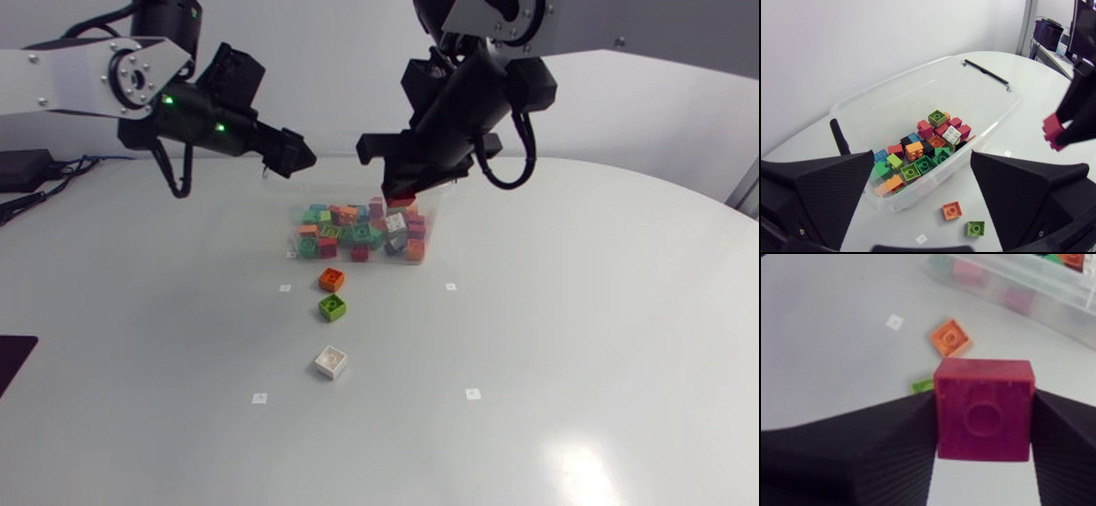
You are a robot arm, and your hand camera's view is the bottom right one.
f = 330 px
Measure how much further back the spot at (928, 326) is relative to the spot at (937, 410). Answer in centimeters.
25.9 centimeters

Measure how much further back the spot at (951, 355) is relative to the red brick at (985, 410). Answer in centimeters.
22.2 centimeters

Measure how much further back the spot at (809, 300) is relative to the spot at (886, 456). Answer in centimeters.
37.0 centimeters

what's the real distance the red brick at (985, 410) to the spot at (1027, 468)
Answer in centimeters.
22.9 centimeters

